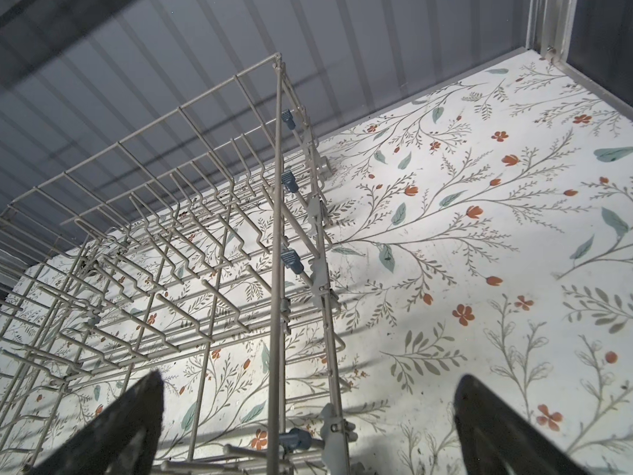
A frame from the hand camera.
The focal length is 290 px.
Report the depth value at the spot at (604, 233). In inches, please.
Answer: approximately 9.8 in
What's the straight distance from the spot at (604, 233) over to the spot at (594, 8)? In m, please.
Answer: approximately 0.288 m
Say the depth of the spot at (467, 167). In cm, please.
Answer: approximately 34.2 cm
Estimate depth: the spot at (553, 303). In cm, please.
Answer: approximately 23.7 cm
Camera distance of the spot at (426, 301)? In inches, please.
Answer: approximately 10.9 in
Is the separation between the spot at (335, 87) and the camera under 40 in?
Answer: yep
